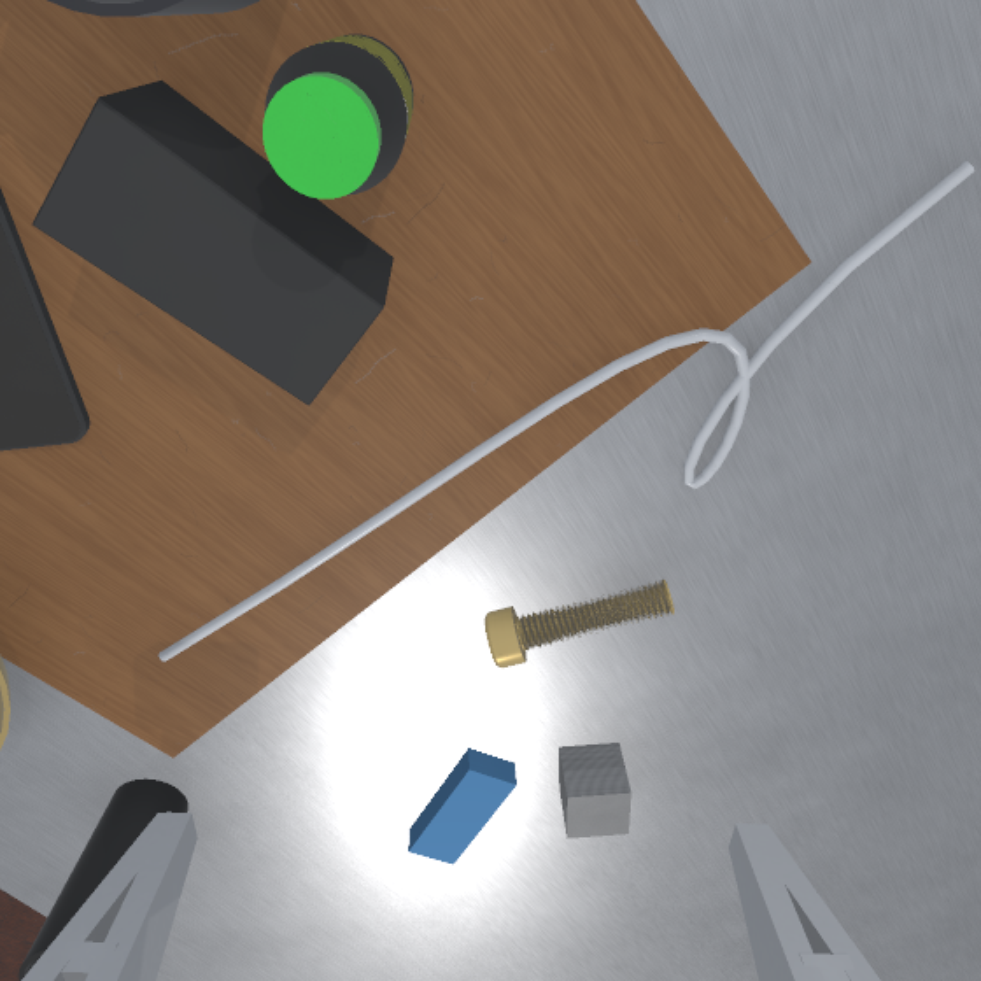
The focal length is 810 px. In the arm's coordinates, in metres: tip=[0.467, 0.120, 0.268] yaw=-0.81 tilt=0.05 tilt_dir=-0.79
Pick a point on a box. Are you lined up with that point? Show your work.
Box: at (216, 237)
Going straight down, the gripper lands at: (448, 233)
Error right in the picture ≈ -0.078 m
Error up in the picture ≈ 0.014 m
Picture right, in the arm's axes = (cos(yaw), sin(yaw)) = (cos(-0.81), sin(-0.81)) = (0.689, -0.724)
Picture up, in the arm's axes = (-sin(yaw), cos(yaw)) = (0.724, 0.689)
Move = error right · picture right + error up · picture up = -0.078 · (0.689, -0.724) + 0.014 · (0.724, 0.689) = (-0.044, 0.066) m
Target = tip + move = (0.467, 0.120) + (-0.044, 0.066) = (0.423, 0.186) m
Length of the move = √((-0.044)² + 0.066²) = 0.079 m
Lined up (within 0.02 m)? 0.079 ≥ 0.02, so no
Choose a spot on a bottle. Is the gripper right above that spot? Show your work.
Bottle: at (337, 116)
Going straight down, the gripper lands at: (448, 233)
Error right in the picture ≈ -0.030 m
Error up in the picture ≈ 0.058 m
Picture right, in the arm's axes = (cos(yaw), sin(yaw)) = (cos(-0.81), sin(-0.81)) = (0.689, -0.724)
Picture up, in the arm's axes = (-sin(yaw), cos(yaw)) = (0.724, 0.689)
Move = error right · picture right + error up · picture up = -0.030 · (0.689, -0.724) + 0.058 · (0.724, 0.689) = (0.021, 0.062) m
Target = tip + move = (0.467, 0.120) + (0.021, 0.062) = (0.488, 0.182) m
Length of the move = √(0.021² + 0.062²) = 0.065 m
Lined up (within 0.02 m)? 0.065 ≥ 0.02, so no
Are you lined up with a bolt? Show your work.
Bolt: at (552, 624)
Going straight down, the gripper lands at: (448, 233)
Error right in the picture ≈ 0.057 m
Error up in the picture ≈ -0.198 m
Picture right, in the arm's axes = (cos(yaw), sin(yaw)) = (cos(-0.81), sin(-0.81)) = (0.689, -0.724)
Picture up, in the arm's axes = (-sin(yaw), cos(yaw)) = (0.724, 0.689)
Move = error right · picture right + error up · picture up = 0.057 · (0.689, -0.724) + (-0.198) · (0.724, 0.689) = (-0.104, -0.178) m
Target = tip + move = (0.467, 0.120) + (-0.104, -0.178) = (0.363, -0.058) m
Length of the move = √((-0.104)² + (-0.178)²) = 0.206 m
Lined up (within 0.02 m)? 0.206 ≥ 0.02, so no
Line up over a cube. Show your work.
Cube: at (594, 790)
Going straight down, the gripper lands at: (448, 233)
Error right in the picture ≈ 0.089 m
Error up in the picture ≈ -0.313 m
Picture right, in the arm's axes = (cos(yaw), sin(yaw)) = (cos(-0.81), sin(-0.81)) = (0.689, -0.724)
Picture up, in the arm's axes = (-sin(yaw), cos(yaw)) = (0.724, 0.689)
Move = error right · picture right + error up · picture up = 0.089 · (0.689, -0.724) + (-0.313) · (0.724, 0.689) = (-0.165, -0.280) m
Target = tip + move = (0.467, 0.120) + (-0.165, -0.280) = (0.302, -0.160) m
Length of the move = √((-0.165)² + (-0.280)²) = 0.325 m
Lined up already (within 0.02 m)? 0.325 ≥ 0.02, so no
